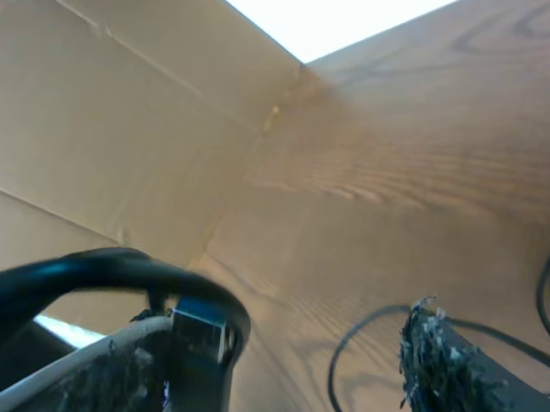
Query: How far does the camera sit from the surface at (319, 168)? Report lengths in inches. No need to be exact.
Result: Maybe 27in.
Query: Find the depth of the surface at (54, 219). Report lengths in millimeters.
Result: Roughly 811mm from the viewpoint.
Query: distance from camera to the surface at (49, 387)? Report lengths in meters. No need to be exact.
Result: Maybe 0.07m.
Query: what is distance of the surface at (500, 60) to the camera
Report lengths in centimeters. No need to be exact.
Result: It's 47cm away.
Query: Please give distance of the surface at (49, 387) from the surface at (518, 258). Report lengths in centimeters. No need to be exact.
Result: approx 37cm
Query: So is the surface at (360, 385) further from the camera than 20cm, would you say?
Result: yes
